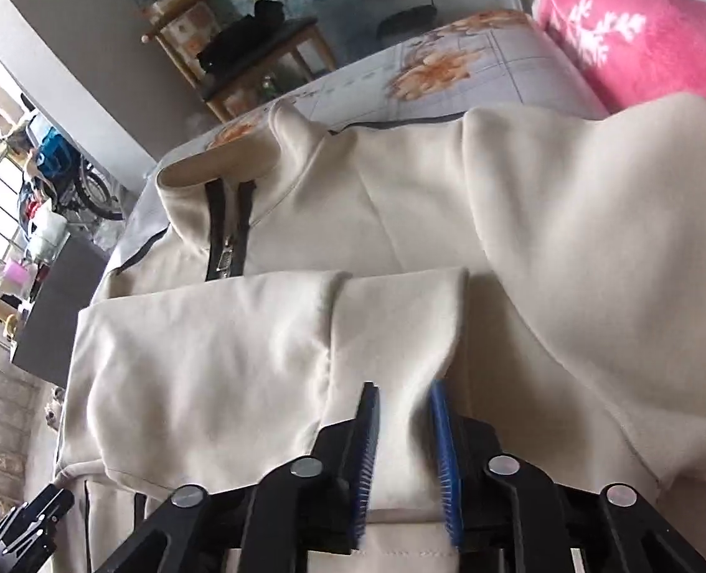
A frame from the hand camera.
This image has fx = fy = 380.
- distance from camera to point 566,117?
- 19.3 cm.
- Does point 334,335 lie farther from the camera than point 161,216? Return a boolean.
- False
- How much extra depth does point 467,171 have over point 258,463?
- 2.7 cm.
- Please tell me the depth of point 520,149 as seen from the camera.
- 18.6 cm.
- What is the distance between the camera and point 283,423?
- 17.5 cm.
